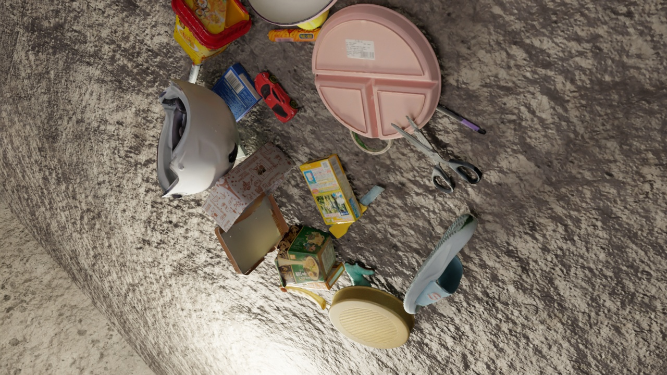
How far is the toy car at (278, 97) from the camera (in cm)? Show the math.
Opposite edges: (258, 74), (293, 117)
Actual size across the view ≈ 10.9 cm
Apparent size = sqrt((293 - 258)^2 + (117 - 74)^2) = 55 px
Focal length ≈ 480 px
Distance = focal length * actual size / apparent size = 480 * 10.9 / 55 = 95.1 cm
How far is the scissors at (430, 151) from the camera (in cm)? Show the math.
Opposite edges: (391, 123), (473, 184)
Actual size across the view ≈ 16.8 cm
Apparent size = sqrt((473 - 391)^2 + (184 - 123)^2) = 102 px
Distance = focal length * actual size / apparent size = 480 * 16.8 / 102 = 79.1 cm
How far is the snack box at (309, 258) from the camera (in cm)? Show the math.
Opposite edges: (274, 260), (336, 260)
Actual size across the view ≈ 14.0 cm
Apparent size = 336 - 274 = 62 px
Distance = focal length * actual size / apparent size = 480 * 14.0 / 62 = 108.4 cm
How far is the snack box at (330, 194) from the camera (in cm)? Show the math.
Opposite edges: (317, 159), (345, 223)
Actual size across the view ≈ 14.0 cm
Apparent size = sqrt((345 - 317)^2 + (223 - 159)^2) = 70 px
Distance = focal length * actual size / apparent size = 480 * 14.0 / 70 = 96.0 cm
